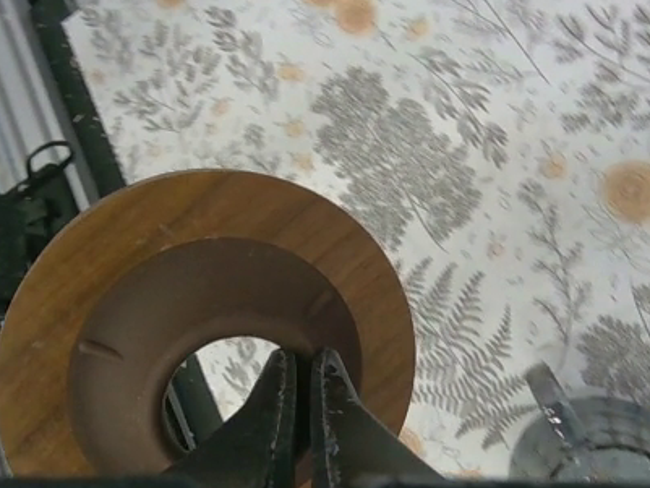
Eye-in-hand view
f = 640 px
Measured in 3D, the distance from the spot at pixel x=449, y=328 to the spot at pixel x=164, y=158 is 27 cm.
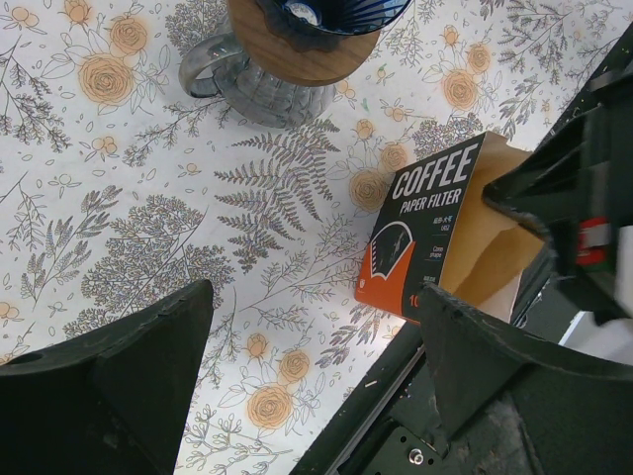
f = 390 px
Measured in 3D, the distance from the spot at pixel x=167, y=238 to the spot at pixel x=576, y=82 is 47 cm.
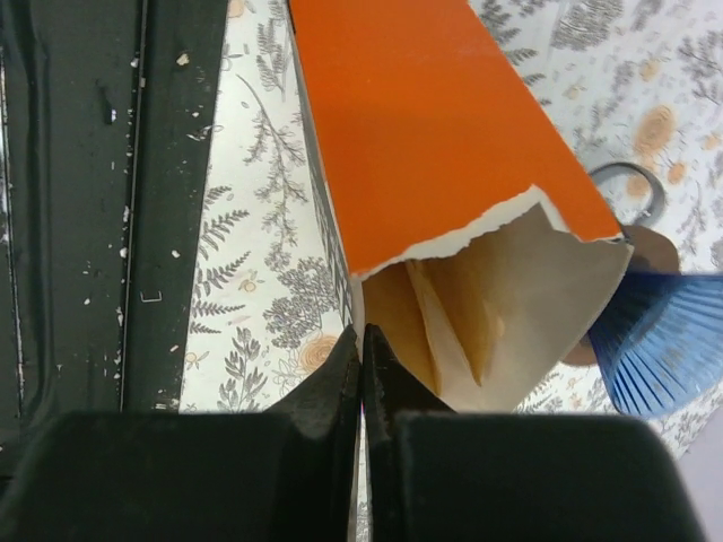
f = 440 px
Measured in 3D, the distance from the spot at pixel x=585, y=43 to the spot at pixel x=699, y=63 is 11 cm.
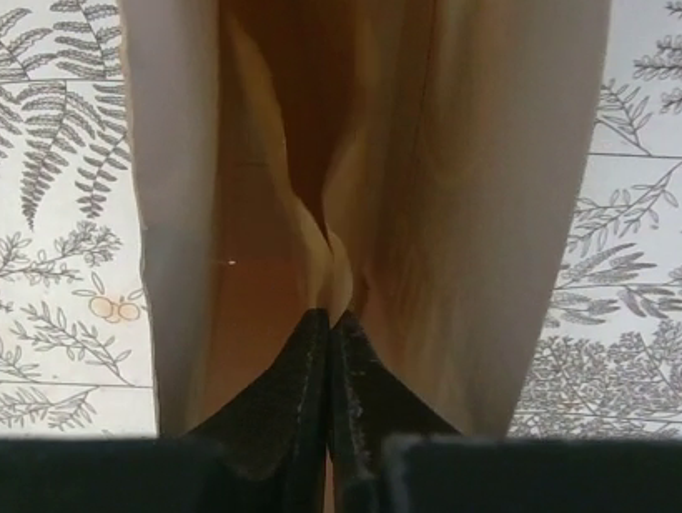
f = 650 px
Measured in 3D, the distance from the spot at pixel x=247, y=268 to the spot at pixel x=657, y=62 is 16 cm.
